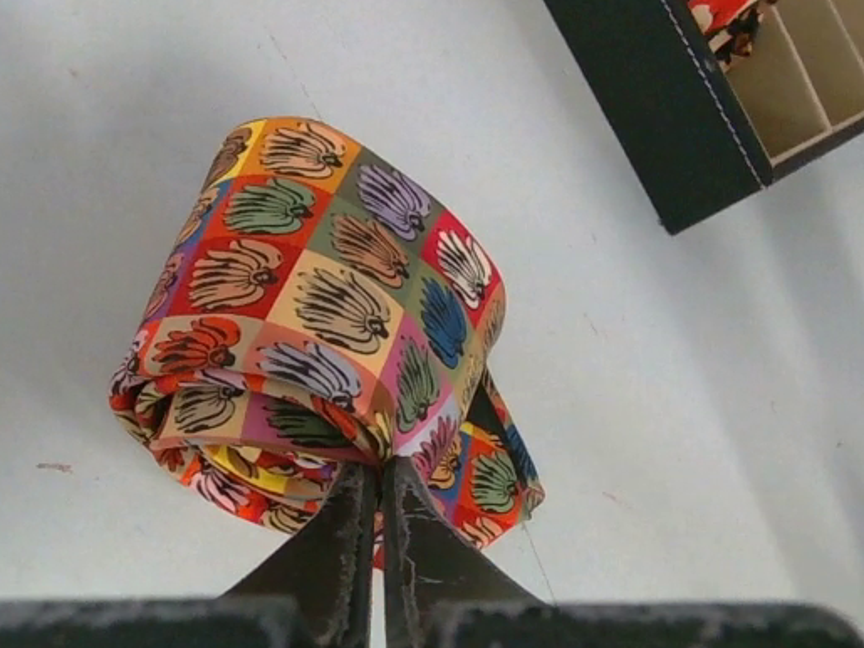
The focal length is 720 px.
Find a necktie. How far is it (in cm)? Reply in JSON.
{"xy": [306, 363], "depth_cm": 12.8}
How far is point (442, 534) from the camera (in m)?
0.100
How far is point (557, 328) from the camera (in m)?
0.263
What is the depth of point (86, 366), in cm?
17.9
